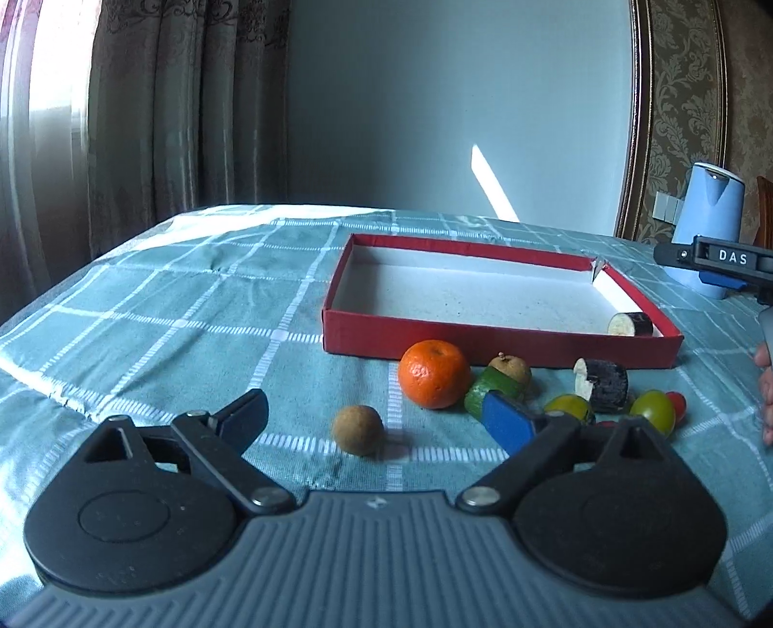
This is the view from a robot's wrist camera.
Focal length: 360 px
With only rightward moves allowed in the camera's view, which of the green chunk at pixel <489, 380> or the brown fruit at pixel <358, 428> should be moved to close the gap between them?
the brown fruit
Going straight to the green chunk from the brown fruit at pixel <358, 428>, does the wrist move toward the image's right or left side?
right
